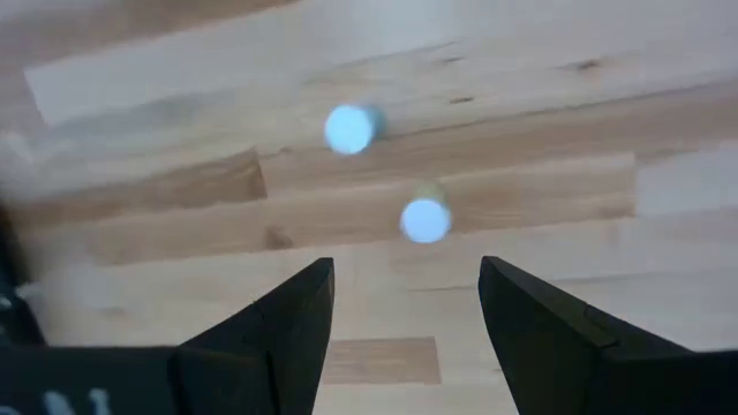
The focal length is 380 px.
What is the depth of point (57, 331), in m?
0.379
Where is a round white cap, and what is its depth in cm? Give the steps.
Position in the image: (352, 127)
Edge pixels: (324, 129), (377, 129)
Apparent span = 377 - 324 = 53 px
Physical span ~ 2.9 cm
Depth = focal length * physical span / apparent span = 380 * 2.9 / 53 = 20.8 cm
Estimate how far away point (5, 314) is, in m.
0.360
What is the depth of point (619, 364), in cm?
5.4
